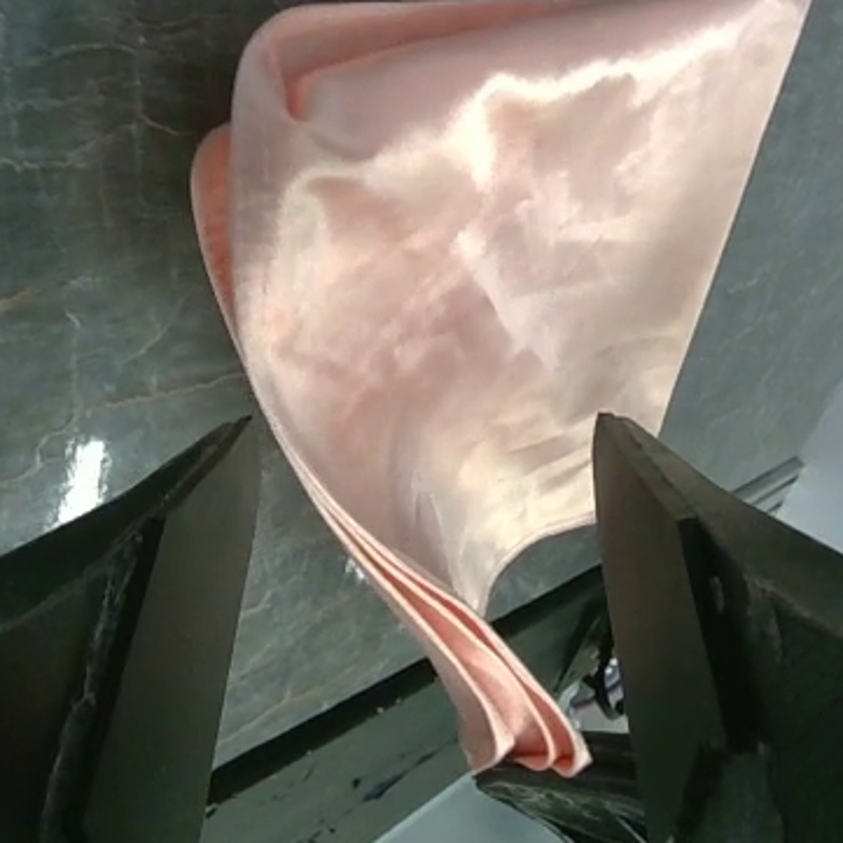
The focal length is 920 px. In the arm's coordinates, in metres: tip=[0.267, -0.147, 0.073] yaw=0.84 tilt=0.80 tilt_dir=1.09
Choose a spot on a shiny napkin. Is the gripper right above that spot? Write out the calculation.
Shiny napkin: at (463, 204)
Where the gripper would land: (229, 292)
Offset right in the picture ≈ 0.069 m
Offset up in the picture ≈ -0.012 m, after correcting for the viewing angle (in raw pixels, the point is above the landing spot)
Picture right, in the arm's axes = (cos(yaw), sin(yaw)) = (cos(0.84), sin(0.84)) = (0.667, 0.745)
Picture up, in the arm's axes = (-sin(yaw), cos(yaw)) = (-0.745, 0.667)
Move = offset right × picture right + offset up × picture up = 0.069 × (0.667, 0.745) + (-0.012) × (-0.745, 0.667) = (0.055, 0.043) m
Target = tip + move = (0.267, -0.147) + (0.055, 0.043) = (0.322, -0.104) m
Distance to move = √(0.055² + 0.043²) = 0.070 m
Lined up (within 0.02 m)? 0.070 ≥ 0.02, so no
